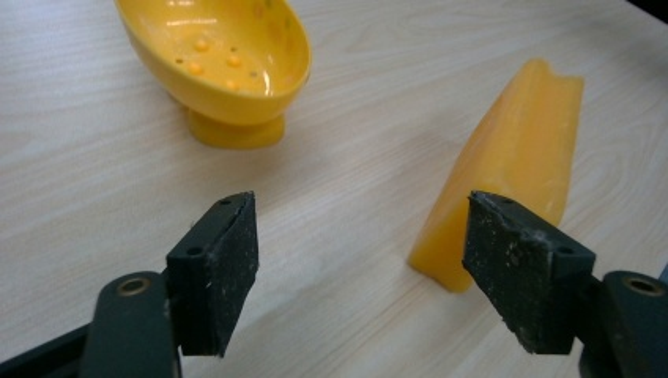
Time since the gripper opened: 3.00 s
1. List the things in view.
A yellow footed bowl with holes, a yellow-orange tapered block-like object and two black gripper fingers are on or above a light wood-grain surface.
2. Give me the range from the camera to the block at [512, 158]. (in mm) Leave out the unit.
135
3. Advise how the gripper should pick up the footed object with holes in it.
Grip it gently by the rim or the base and keep it level as you lift.
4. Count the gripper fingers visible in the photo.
There are two gripper fingers visible.
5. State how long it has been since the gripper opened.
3.00 s
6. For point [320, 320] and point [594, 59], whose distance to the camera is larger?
point [594, 59]
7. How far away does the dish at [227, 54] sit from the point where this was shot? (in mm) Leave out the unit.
186
